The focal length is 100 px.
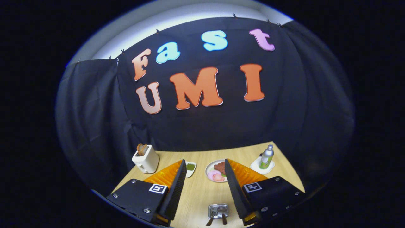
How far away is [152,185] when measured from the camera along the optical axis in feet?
0.214

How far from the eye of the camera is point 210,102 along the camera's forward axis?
29.07 inches

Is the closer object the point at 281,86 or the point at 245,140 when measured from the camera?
the point at 281,86

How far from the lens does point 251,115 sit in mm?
722

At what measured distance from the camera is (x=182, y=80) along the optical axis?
2.310ft

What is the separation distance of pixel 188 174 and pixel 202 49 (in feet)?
3.133

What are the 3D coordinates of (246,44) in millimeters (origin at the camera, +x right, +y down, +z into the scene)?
(291, -596, 505)

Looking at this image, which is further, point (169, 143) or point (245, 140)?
point (169, 143)

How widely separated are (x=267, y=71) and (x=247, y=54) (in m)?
0.197

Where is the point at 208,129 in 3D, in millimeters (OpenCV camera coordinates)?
(25, 101, 829)

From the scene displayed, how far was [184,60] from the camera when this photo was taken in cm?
63.1

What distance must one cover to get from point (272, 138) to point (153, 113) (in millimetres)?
1113

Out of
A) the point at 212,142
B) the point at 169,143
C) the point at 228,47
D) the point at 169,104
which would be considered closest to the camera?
the point at 228,47

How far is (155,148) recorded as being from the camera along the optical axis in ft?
3.506

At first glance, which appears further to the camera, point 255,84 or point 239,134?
point 239,134

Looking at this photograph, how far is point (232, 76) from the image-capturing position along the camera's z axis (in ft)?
2.072

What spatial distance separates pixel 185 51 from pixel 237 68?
15.75 inches

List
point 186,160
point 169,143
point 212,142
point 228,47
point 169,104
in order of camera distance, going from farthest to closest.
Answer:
point 169,143 → point 212,142 → point 169,104 → point 186,160 → point 228,47

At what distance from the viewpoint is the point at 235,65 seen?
59.6cm

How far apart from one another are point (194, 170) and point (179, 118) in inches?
19.08

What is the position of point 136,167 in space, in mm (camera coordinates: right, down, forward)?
(-566, 470, 607)

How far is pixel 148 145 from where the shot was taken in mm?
681

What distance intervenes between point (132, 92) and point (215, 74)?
821mm
